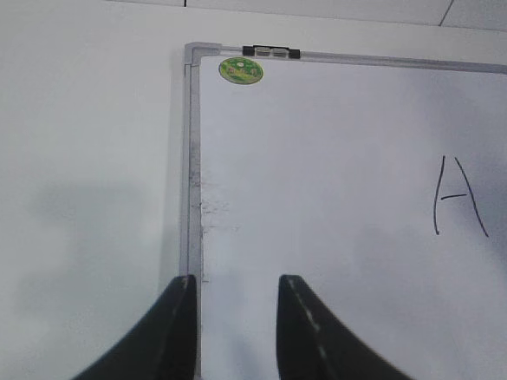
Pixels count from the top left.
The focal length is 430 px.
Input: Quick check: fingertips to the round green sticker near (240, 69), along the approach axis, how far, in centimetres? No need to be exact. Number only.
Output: 41
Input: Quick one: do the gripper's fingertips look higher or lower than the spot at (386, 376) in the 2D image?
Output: Higher
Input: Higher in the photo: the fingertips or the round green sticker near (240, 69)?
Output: The round green sticker near (240, 69)
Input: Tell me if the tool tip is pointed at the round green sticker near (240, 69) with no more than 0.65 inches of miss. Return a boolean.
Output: False
